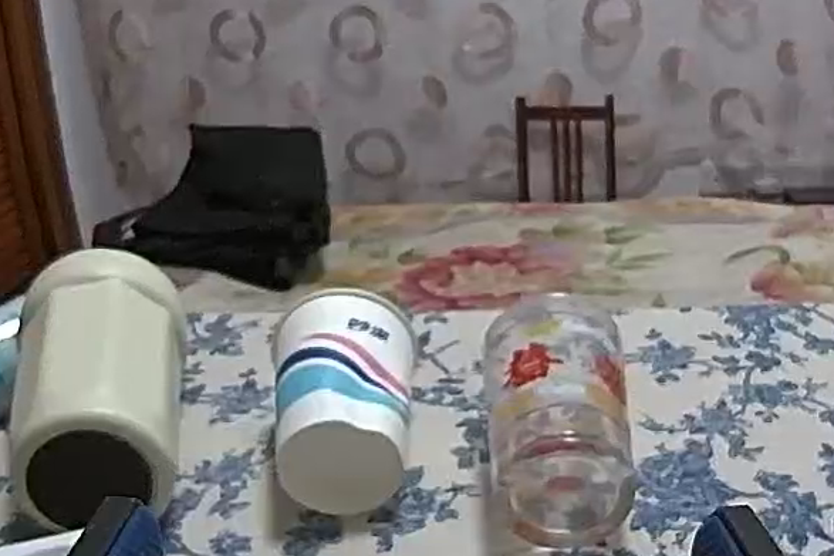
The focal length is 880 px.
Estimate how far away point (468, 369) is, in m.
0.46
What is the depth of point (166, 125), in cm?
230.1
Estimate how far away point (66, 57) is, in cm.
226.2
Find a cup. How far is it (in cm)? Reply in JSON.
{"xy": [344, 341], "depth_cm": 36.7}
